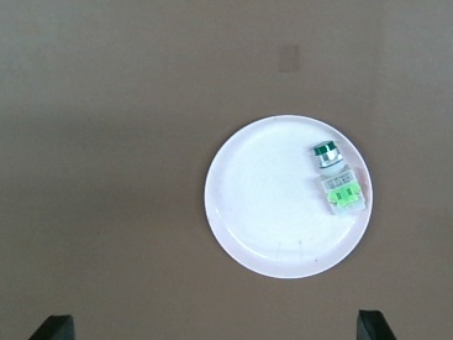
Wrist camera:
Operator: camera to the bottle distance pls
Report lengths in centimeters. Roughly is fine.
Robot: Estimated at 51cm.
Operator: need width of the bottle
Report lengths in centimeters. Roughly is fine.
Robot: Roughly 4cm.
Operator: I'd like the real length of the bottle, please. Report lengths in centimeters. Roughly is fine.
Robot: around 8cm
